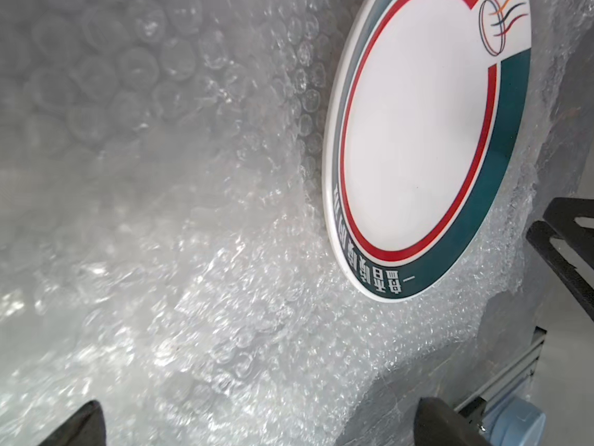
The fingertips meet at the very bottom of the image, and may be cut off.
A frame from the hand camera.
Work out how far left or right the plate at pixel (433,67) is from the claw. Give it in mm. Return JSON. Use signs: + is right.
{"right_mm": 103}

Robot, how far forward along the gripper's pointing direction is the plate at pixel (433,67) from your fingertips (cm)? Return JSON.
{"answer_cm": 16.7}

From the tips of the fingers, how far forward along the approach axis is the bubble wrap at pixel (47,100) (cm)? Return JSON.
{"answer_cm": 5.2}

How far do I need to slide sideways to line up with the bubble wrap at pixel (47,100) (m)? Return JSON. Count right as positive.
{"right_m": -0.067}

